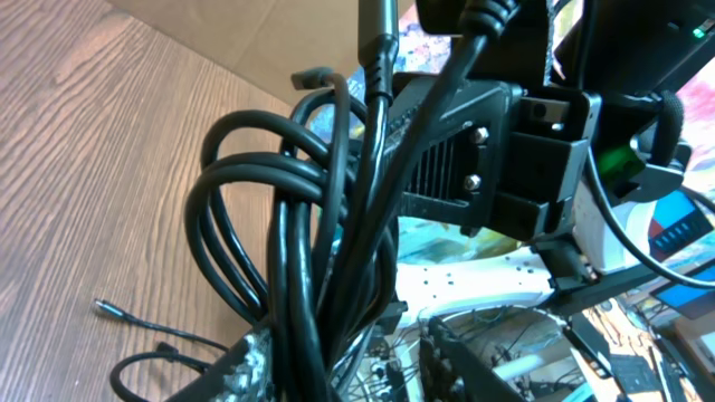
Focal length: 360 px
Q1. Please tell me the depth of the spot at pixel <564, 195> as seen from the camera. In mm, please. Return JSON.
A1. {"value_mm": 160}

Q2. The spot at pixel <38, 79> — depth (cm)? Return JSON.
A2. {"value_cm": 46.8}

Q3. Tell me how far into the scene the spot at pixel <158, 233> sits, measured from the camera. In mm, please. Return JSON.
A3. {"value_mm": 454}

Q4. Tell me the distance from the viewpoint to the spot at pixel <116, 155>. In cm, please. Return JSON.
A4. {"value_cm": 47.7}

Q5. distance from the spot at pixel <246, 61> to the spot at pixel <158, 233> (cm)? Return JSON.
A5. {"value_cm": 44.7}

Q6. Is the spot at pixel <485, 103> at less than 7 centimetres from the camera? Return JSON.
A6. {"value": false}

